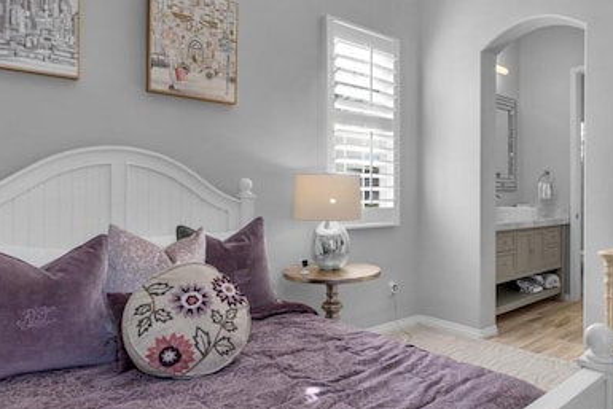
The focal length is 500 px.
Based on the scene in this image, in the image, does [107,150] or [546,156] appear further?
[546,156]

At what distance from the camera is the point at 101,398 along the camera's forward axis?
4.67 feet

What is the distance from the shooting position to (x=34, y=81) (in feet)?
7.61

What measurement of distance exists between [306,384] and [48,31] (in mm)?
1910

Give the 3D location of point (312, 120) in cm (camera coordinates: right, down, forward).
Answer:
(5, -56, 332)

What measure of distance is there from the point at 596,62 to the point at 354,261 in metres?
2.05

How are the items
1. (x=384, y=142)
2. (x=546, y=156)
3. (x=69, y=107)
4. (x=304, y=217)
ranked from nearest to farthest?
(x=69, y=107) < (x=304, y=217) < (x=384, y=142) < (x=546, y=156)

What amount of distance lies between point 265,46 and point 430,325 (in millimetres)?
2489

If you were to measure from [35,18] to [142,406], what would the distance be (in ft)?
5.83

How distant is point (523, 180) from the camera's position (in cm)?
539

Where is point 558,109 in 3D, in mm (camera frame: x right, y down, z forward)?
(2636, -1000, 4985)

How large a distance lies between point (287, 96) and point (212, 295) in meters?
1.81

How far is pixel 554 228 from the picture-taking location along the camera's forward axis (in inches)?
192

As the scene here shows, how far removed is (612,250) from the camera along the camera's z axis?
2.55 metres

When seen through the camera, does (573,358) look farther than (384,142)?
No

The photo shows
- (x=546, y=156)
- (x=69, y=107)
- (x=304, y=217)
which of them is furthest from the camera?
(x=546, y=156)

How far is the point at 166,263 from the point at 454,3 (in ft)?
9.95

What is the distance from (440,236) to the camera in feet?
12.9

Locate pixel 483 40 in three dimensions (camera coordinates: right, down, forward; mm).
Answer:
(1310, -1211, 3566)

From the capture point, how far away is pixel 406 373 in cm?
151

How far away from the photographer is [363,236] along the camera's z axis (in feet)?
12.0

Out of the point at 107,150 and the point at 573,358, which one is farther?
the point at 573,358

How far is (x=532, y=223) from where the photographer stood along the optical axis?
4542mm
